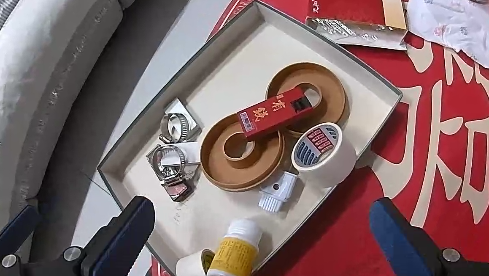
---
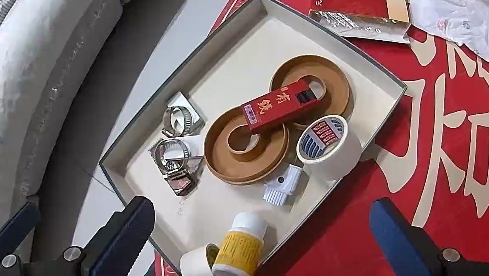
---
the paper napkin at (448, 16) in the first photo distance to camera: 275 millimetres
